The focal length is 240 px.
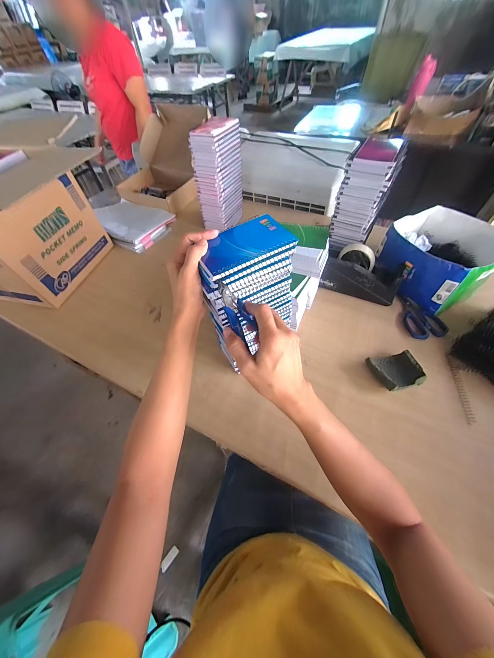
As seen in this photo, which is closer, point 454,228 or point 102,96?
point 454,228

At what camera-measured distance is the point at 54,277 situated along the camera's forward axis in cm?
67.1

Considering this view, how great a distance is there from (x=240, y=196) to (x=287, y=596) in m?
0.974

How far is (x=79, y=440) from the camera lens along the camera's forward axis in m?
1.491

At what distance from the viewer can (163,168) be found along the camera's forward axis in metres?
1.153

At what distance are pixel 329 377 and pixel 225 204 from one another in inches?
24.83

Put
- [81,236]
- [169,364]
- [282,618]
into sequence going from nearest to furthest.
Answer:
[282,618] → [169,364] → [81,236]

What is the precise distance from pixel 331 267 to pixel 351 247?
65mm

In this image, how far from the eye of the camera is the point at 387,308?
0.620 metres

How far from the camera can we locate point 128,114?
1.462 metres

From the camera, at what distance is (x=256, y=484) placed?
59.2cm

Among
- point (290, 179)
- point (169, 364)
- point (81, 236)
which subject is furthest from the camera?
point (290, 179)

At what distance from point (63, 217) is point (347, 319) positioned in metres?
0.830

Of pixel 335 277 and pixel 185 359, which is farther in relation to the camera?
pixel 335 277

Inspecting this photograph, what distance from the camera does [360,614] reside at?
20.7 cm

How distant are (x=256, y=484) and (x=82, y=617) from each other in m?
0.461

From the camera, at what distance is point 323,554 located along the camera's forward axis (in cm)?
40.2

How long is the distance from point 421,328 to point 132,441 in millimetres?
638

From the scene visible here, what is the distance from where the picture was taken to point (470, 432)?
0.441m

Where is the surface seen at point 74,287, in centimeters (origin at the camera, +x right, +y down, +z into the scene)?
(-52.4, -12.7, 72.2)

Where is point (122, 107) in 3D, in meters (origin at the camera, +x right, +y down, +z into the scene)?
(-0.763, -1.353, 1.449)

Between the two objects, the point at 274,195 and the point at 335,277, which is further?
the point at 274,195

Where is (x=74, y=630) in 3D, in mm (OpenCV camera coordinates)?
(-130, 227, 179)
